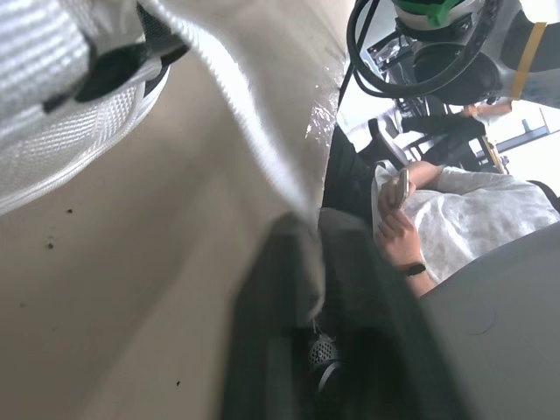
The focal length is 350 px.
I want to know how far point x=118, y=238 is from point x=456, y=36. Give it in inches. Number only.
Answer:
10.0
I want to know how far point x=339, y=82 is from point x=430, y=196. Give it in inches. Number only.
Answer:
26.9
I want to know how far point x=153, y=126 is from point x=133, y=361. Give it in inches. Number only.
Answer:
3.3
How far into the scene is point x=339, y=82, counting from the camera, in inches? Number only.
Answer:
12.8
what depth is point x=456, y=36 at
Give it in inches. Number only.
Answer:
9.4
I need to know: is point x=118, y=238 nearer the camera than point x=153, y=126 is? Write 1 for yes and 0 for no.
Answer:
1
